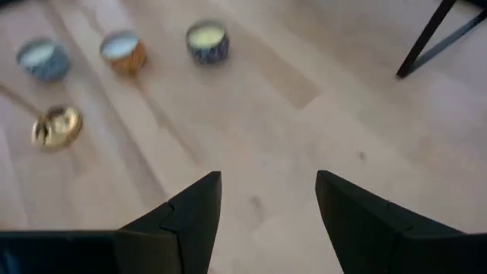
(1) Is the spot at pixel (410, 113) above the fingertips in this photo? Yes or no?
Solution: Yes.
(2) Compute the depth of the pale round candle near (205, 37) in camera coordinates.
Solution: The camera is 36 cm from the pale round candle near (205, 37).
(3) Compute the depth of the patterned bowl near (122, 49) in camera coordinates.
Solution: The camera is 35 cm from the patterned bowl near (122, 49).
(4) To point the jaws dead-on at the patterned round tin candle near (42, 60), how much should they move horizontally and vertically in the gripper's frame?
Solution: In the end effector's frame, pointing the fingers straight at the patterned round tin candle near (42, 60) calls for a shift of 30 cm to the left and 4 cm up.
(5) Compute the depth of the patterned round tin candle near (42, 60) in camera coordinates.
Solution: The camera is 35 cm from the patterned round tin candle near (42, 60).
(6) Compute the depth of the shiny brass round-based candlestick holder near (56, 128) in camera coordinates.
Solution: The camera is 32 cm from the shiny brass round-based candlestick holder near (56, 128).
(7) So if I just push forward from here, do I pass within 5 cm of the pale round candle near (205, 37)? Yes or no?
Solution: no
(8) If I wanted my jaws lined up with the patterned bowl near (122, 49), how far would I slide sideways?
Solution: 19 cm to the left, more or less.
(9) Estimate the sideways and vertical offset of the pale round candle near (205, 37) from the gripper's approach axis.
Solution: To center the pale round candle near (205, 37) on the tool axis, the gripper moves 7 cm to the left and 7 cm up.
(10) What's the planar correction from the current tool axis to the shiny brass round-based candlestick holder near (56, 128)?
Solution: To line the gripper up with the shiny brass round-based candlestick holder near (56, 128) in its own frame, it should move 26 cm to the left and 4 cm down.
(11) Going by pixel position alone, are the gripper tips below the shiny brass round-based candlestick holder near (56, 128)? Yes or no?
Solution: Yes.
